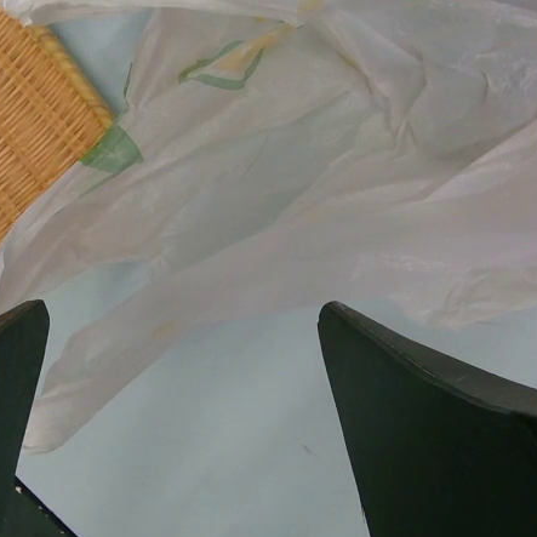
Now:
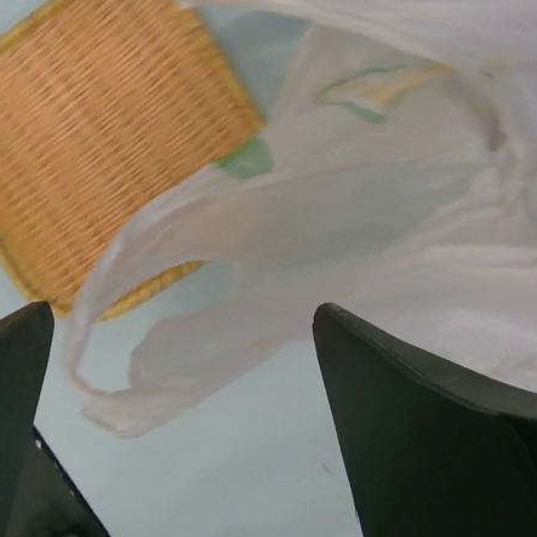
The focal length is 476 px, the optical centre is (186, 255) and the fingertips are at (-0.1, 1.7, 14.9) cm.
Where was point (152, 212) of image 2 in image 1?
[31, 220]
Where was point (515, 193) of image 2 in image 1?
[402, 131]
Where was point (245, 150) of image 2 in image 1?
[108, 142]
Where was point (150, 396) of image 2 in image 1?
[55, 406]
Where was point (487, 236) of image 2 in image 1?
[382, 178]
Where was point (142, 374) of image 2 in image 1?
[52, 386]
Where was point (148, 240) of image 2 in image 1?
[42, 252]
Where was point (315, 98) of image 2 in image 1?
[177, 81]
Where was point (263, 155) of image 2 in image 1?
[129, 144]
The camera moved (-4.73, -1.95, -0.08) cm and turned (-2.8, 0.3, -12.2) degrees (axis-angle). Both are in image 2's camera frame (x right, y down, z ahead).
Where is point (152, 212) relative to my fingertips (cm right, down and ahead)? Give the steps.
Same point in image 1: (31, 220)
Lens distortion: small
Without the rotation = (31, 220) rotated by (2.8, -0.3, 12.2) degrees = (41, 164)
Disparity in x = 41 − 152 = -111 px
Pixels from centre = 41 − 186 = -145 px
Depth = (focal length × move right − pixels from centre × move ahead) ÷ disparity = (476 × (-4.73) − (-145) × (-0.08)) ÷ (-111) = (-2251.48 − 11.6) ÷ (-111) = -2263.08 ÷ (-111) = 20.4 cm
Right of the camera = (x − centre x) × depth ÷ focal length = (152 − 186) × 20.4 ÷ 476 = -1.5 cm
Down from the camera = (y − centre y) × depth ÷ focal length = (212 − 255) × 20.4 ÷ 476 = -1.8 cm
From the fingertips = (right, down, depth) − fingertips = (-1.5, -1.8, 20.4) − (-0.1, 1.7, 14.9) = (-1.4, -3.5, 5.5) cm
Between the fingers? no
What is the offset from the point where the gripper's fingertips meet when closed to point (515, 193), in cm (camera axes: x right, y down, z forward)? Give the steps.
Same point in image 1: (402, 131)
Lens distortion: small
Without the rotation = (402, 131) rotated by (2.8, -0.3, 12.2) degrees = (425, 155)
Disparity in x = 425 − 515 = -90 px
Pixels from centre = 425 − 186 = 239 px
Depth = (focal length × move right − pixels from centre × move ahead) ÷ disparity = (476 × (-4.73) − 239 × (-0.08)) ÷ (-90) = (-2251.48 − (-19.12)) ÷ (-90) = -2232.36 ÷ (-90) = 24.8 cm
Right of the camera ≈ 17.4 cm
Down from the camera ≈ -3.3 cm
From the fingertips = (right, down, depth) − fingertips = (17.4, -3.3, 24.8) − (-0.1, 1.7, 14.9) = (17.5, -5.0, 9.9) cm
Between the fingers? no
